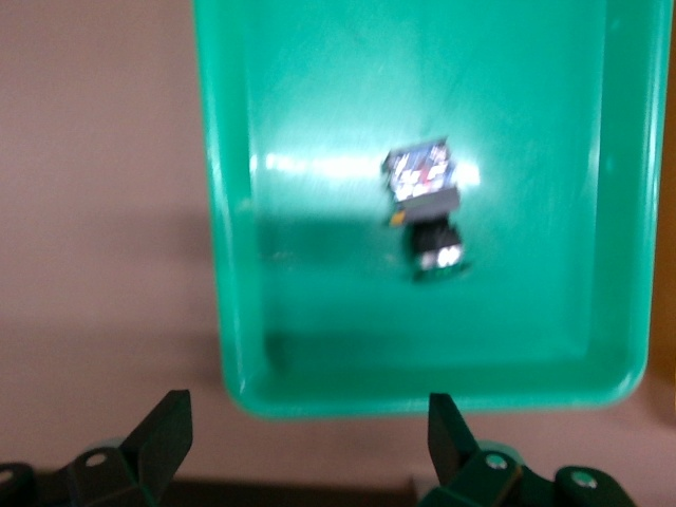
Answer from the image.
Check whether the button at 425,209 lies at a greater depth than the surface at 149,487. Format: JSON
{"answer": true}
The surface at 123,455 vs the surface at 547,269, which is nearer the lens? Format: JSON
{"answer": "surface at 123,455"}
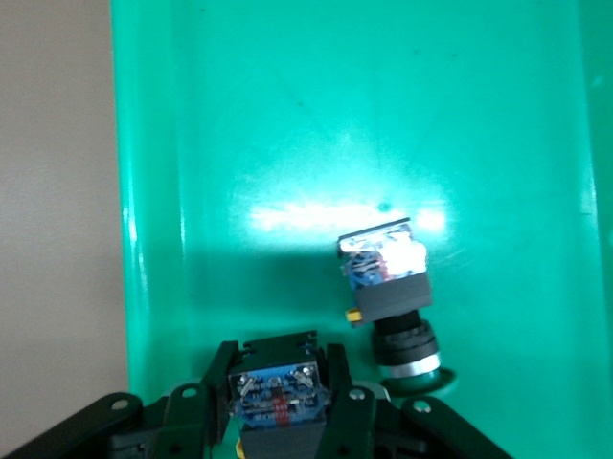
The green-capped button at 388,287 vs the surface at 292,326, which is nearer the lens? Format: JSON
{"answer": "green-capped button at 388,287"}
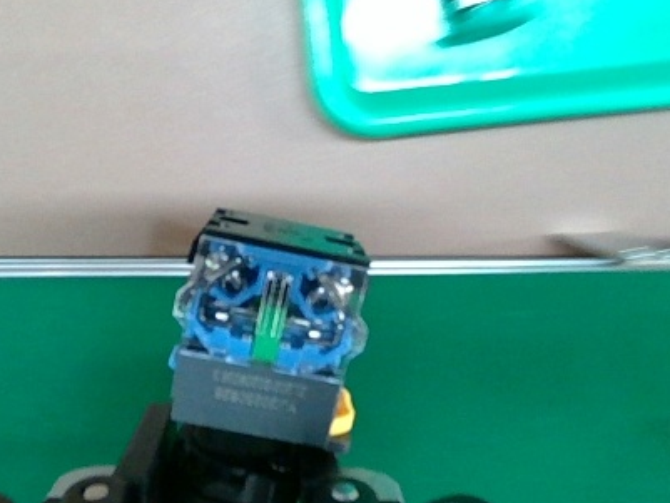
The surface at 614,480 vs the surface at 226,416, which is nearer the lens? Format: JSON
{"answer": "surface at 226,416"}
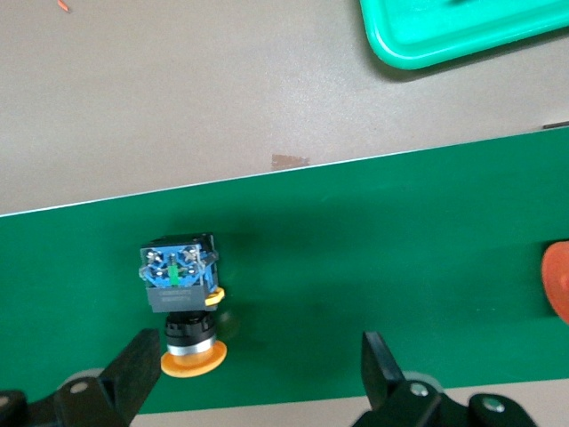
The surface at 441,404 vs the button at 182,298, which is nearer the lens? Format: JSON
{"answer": "surface at 441,404"}
